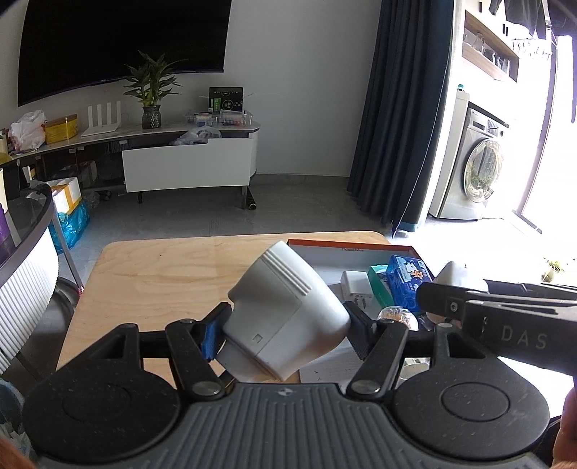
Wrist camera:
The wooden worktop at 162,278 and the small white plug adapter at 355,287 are 11 inches apart.
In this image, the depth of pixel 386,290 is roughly 14 inches.
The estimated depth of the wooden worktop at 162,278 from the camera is 14 inches.
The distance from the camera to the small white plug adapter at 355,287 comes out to 14 inches.
